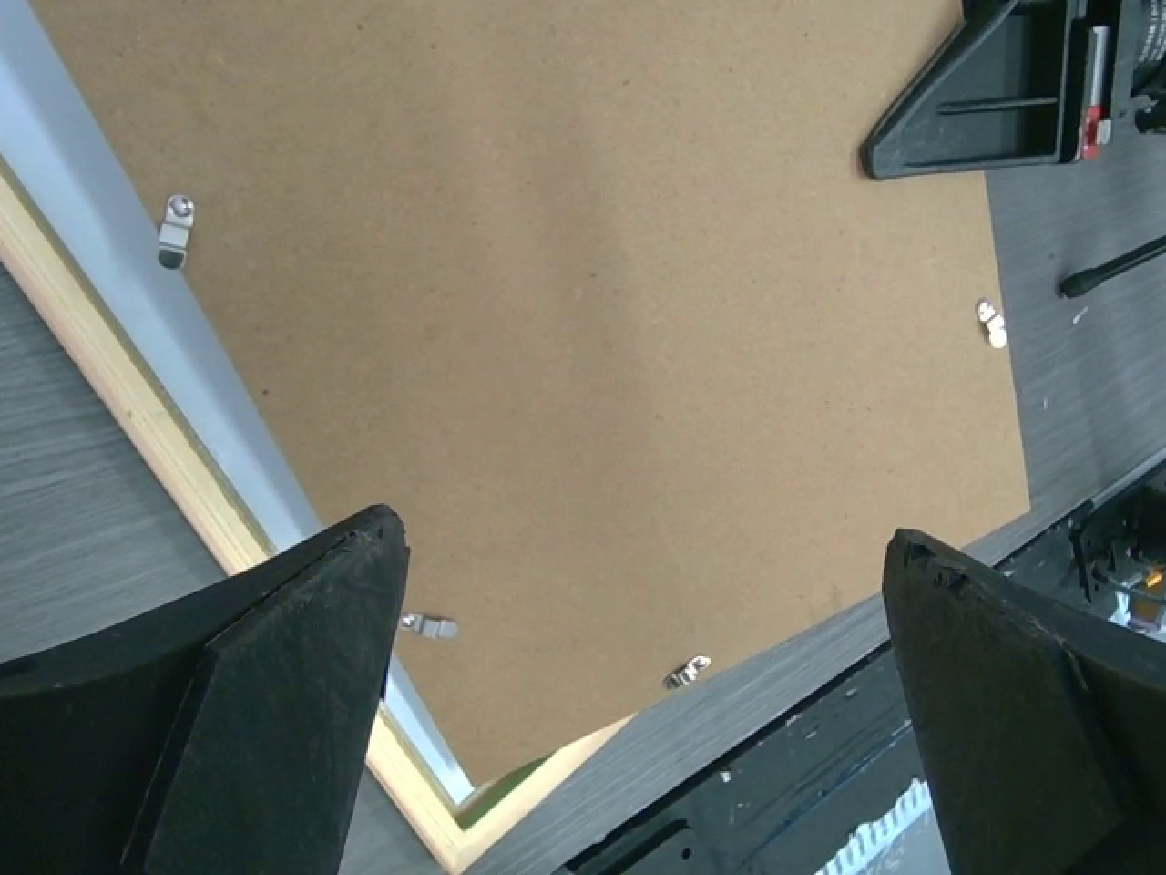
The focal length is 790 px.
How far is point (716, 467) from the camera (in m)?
0.33
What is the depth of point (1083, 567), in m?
0.66
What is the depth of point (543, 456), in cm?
30.7
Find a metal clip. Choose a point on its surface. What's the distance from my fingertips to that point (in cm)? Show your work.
Where the fingertips would meet: pixel (647, 536), depth ≈ 14.9 cm
Metal clip: pixel (179, 205), depth ≈ 24.8 cm
Ahead = object depth − fingertip depth = 24.8 − 14.9 = 9.9 cm
Right of the fingertips ≈ -15.1 cm
Down from the fingertips ≈ -9.3 cm
Straight-line distance = √(ahead² + right² + down²) = √(9.9² + (-15.1)² + (-9.3)²) = 20.3 cm
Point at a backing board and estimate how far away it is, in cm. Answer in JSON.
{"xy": [571, 290], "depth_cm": 29.4}
